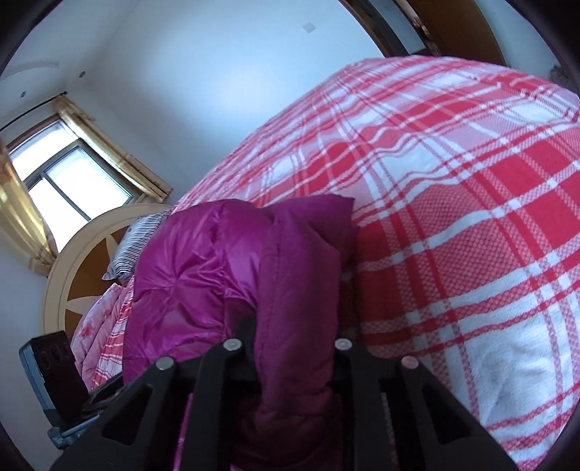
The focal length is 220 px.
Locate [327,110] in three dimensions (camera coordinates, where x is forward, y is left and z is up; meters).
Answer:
(0.429, -0.102, 0.313)

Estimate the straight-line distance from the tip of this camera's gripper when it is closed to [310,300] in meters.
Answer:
0.054

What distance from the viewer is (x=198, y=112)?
1.778 meters

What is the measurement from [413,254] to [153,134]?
8.653 ft

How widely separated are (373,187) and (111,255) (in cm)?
167.6

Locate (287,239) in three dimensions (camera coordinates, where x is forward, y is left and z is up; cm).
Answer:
(9.2, -0.2, 0.3)

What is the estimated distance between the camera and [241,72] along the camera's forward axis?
4.980ft

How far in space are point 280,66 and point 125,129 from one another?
179.8cm

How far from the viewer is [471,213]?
0.091m

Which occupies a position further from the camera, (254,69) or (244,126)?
(244,126)

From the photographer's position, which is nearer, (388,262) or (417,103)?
(388,262)

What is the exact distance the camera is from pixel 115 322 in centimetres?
74.3

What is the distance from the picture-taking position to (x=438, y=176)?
0.400ft

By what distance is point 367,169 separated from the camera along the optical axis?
190 mm

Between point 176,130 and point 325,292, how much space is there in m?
2.474

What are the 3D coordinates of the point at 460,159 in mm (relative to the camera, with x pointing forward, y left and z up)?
(113, -128, 64)

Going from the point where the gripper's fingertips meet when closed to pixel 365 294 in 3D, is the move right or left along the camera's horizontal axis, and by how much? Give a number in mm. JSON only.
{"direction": "right", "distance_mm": 46}

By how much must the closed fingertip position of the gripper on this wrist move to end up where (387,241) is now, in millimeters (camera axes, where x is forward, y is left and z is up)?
(1, -65, 41)

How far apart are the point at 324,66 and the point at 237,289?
2129mm

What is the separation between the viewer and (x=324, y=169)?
0.255 metres

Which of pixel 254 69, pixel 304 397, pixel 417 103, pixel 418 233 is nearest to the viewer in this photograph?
pixel 304 397

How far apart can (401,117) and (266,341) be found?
26.9 centimetres

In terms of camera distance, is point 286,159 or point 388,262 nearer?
point 388,262

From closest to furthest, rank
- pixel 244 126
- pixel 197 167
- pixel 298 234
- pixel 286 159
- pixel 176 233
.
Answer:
1. pixel 298 234
2. pixel 176 233
3. pixel 286 159
4. pixel 244 126
5. pixel 197 167

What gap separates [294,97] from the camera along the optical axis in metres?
1.678

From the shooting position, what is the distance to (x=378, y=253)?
0.425 ft

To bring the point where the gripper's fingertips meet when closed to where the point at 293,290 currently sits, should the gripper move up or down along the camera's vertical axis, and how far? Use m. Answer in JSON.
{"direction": "up", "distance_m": 0.021}
